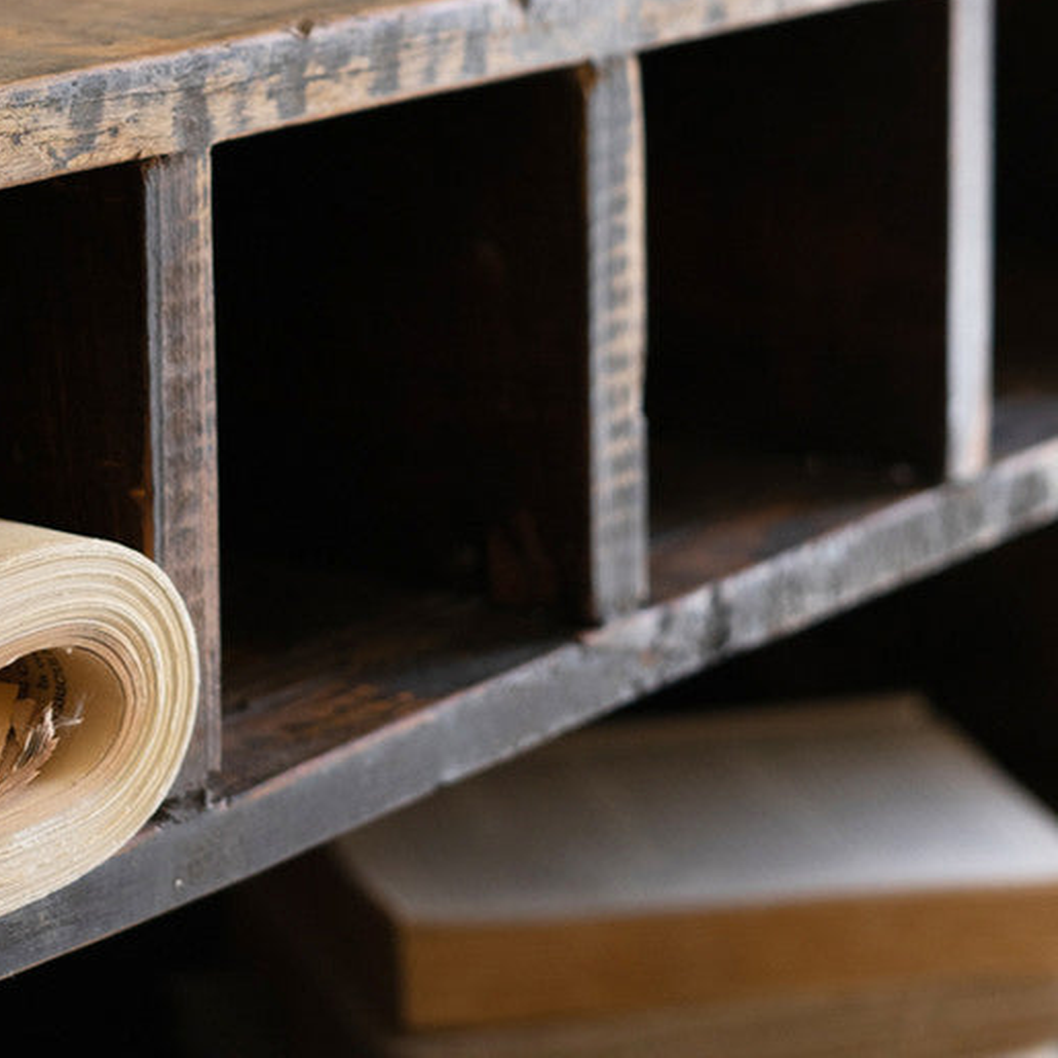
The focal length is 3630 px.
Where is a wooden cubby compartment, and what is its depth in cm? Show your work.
Pixel: (405, 385)
Endpoints: (344, 736), (448, 95)
Size in pixels = √((448 - 344)² + (736 - 95)²) = 649 px
Actual size ≈ 15.5 cm
Distance from the camera = focal length × actual size / size in pixels = 3630 × 15.5 / 649 = 86.7 cm
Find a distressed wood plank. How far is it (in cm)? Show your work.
Pixel: (187, 418)
Endpoints: (175, 159), (200, 787)
Size in pixels = √((200 - 175)² + (787 - 159)²) = 628 px
Actual size ≈ 12.6 cm
Distance from the camera = focal length × actual size / size in pixels = 3630 × 12.6 / 628 = 72.8 cm
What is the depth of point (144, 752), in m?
0.724
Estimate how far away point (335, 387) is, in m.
0.886
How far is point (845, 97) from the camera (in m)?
0.949
